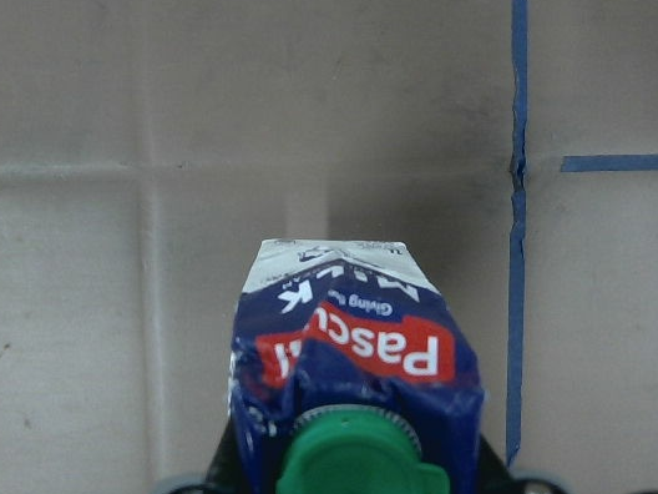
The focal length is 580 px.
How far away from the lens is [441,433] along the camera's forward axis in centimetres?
13.2

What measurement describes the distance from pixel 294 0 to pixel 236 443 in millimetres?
287

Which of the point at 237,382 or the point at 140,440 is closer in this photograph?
the point at 237,382

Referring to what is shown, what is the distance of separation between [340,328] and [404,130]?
23.3cm

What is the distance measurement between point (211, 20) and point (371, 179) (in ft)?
0.453

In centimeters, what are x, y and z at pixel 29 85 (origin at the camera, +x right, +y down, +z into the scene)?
(-18.3, -9.9, 34.3)

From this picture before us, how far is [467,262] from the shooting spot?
375 mm

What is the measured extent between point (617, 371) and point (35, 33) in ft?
1.397

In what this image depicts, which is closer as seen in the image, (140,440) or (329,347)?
(329,347)

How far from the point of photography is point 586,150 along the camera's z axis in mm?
370

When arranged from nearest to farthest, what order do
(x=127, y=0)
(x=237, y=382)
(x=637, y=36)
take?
(x=237, y=382)
(x=127, y=0)
(x=637, y=36)

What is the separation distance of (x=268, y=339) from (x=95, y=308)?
0.246 m

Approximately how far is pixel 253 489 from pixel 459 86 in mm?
296

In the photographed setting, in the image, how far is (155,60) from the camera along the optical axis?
13.63 inches

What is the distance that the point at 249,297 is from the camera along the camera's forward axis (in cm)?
19.2

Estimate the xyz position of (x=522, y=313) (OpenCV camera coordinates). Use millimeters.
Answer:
(125, 43, 381)

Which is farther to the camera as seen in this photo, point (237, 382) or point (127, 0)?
point (127, 0)

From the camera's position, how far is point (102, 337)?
1.197ft

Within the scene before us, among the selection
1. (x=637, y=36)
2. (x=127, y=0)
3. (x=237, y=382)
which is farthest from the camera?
(x=637, y=36)

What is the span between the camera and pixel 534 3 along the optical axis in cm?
35.7

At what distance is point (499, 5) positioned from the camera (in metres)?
0.356

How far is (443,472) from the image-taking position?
5.03 inches

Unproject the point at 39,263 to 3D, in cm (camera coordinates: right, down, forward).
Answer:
(-18.2, 1.1, 35.6)
